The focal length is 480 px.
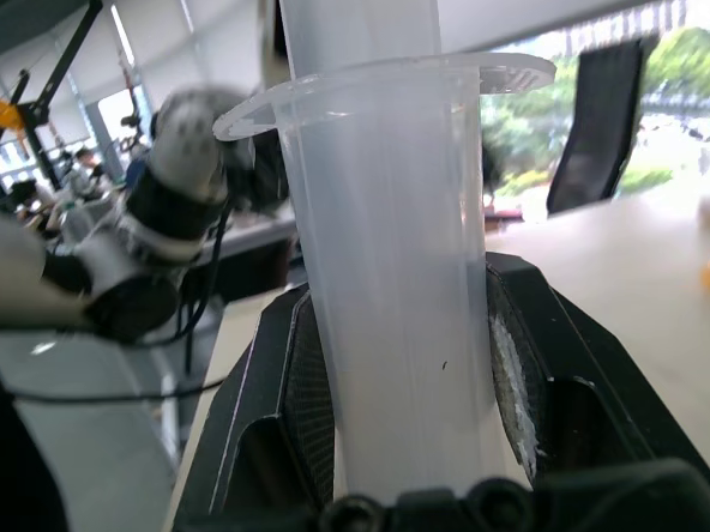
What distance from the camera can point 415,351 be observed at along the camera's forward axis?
81 millimetres

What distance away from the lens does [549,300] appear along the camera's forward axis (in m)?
0.07

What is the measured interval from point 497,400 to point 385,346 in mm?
24

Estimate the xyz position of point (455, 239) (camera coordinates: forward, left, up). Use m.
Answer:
(0.078, -0.017, 0.004)

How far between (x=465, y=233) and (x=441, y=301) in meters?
0.01

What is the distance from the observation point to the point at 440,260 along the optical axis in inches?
3.07

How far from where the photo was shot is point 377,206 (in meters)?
0.08

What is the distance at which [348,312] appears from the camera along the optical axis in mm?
81

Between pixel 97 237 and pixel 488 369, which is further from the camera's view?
pixel 97 237

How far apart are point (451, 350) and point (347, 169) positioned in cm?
3.5

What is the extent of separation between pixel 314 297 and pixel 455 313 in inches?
0.96

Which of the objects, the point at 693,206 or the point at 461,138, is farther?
the point at 693,206

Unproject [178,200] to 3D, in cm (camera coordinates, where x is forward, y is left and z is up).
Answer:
(30.8, 11.5, 4.3)

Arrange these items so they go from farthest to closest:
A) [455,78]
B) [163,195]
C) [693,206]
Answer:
[693,206], [163,195], [455,78]

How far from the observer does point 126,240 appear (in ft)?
1.07

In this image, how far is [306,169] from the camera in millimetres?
77

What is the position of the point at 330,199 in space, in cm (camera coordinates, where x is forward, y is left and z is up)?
(7.7, 0.4, 1.1)

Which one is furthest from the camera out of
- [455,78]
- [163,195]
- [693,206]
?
[693,206]

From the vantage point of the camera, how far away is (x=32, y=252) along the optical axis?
13.10 inches

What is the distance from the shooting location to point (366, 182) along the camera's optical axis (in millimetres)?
75

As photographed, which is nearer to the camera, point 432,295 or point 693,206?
point 432,295

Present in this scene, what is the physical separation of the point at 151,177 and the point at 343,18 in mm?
264
